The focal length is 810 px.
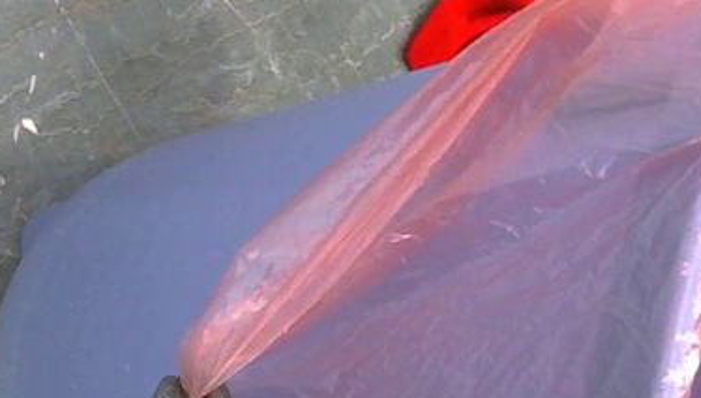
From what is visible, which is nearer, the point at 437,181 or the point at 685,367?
the point at 685,367

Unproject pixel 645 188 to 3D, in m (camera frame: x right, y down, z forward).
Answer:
(0.038, -0.001, 0.115)

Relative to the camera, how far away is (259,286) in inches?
5.64

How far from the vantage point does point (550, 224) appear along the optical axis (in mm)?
122

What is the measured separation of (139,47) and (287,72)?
0.301 ft

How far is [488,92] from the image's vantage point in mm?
141

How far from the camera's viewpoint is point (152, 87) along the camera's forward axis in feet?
1.213

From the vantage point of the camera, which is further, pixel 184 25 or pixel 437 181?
pixel 184 25

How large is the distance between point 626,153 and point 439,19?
406 millimetres

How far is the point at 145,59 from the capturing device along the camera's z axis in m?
0.368

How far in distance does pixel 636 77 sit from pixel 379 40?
14.62 inches

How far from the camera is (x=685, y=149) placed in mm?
115

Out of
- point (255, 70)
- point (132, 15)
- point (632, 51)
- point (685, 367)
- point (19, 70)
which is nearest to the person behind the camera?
point (685, 367)

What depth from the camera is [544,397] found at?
11.2 cm

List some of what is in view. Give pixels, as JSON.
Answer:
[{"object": "bucket wall", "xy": [145, 286]}, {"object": "film", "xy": [520, 211]}]

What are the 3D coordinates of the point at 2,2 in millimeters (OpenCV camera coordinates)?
(-141, -80, 318)

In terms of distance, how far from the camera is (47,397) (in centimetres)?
24.5

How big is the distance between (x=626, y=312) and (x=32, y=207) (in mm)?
270
